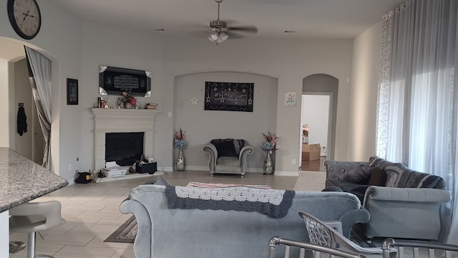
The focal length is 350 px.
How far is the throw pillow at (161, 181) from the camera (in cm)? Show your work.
Edges: (153, 183), (169, 184)
True size ≈ 14.0 cm
Apparent size = sqrt((169 - 153)^2 + (184 - 183)^2) = 16 px
Depth = focal length * true size / apparent size = 350 * 14.0 / 16 = 306.2 cm
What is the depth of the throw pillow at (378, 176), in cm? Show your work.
Edges: (377, 167), (377, 186)
True size ≈ 25.0 cm
Apparent size = 186 - 167 = 19 px
Depth = focal length * true size / apparent size = 350 * 25.0 / 19 = 460.5 cm
